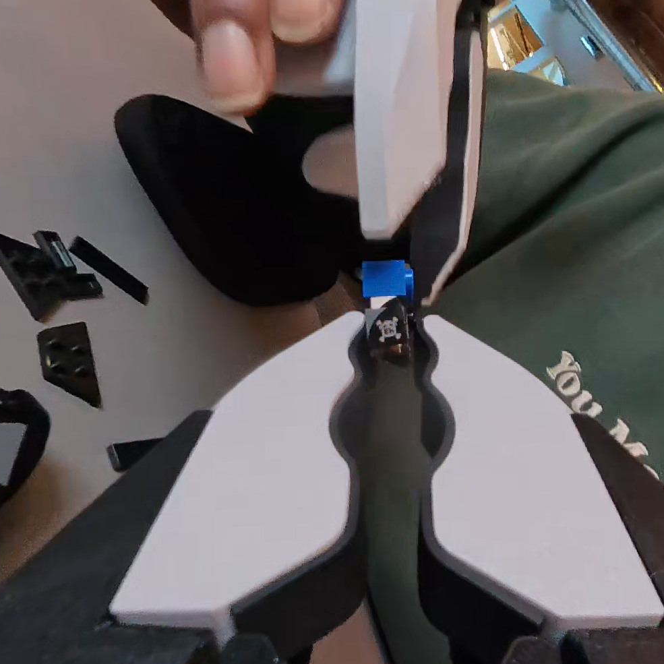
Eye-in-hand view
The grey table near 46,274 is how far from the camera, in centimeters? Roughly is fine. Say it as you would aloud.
twenty centimetres
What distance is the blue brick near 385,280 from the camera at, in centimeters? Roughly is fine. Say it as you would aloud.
twelve centimetres
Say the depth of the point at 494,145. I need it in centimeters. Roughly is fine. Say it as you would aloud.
thirty-six centimetres
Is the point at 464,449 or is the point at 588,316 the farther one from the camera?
the point at 588,316
